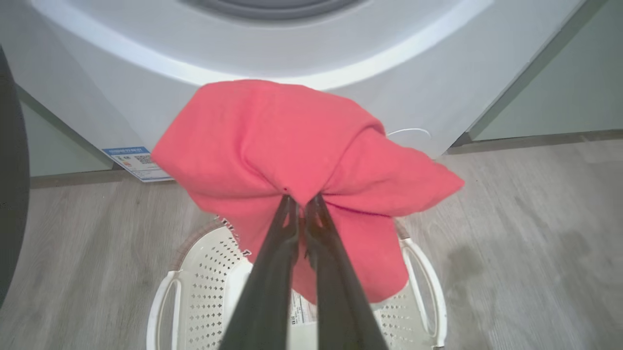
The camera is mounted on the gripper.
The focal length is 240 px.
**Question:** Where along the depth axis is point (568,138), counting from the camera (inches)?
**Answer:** 22.9

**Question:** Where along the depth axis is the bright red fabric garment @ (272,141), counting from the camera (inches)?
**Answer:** 3.7

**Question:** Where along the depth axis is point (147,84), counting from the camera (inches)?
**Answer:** 10.5

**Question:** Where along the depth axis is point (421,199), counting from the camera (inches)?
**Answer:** 4.0

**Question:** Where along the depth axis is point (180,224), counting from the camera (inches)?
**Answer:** 18.6

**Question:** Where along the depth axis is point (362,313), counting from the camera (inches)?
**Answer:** 2.1

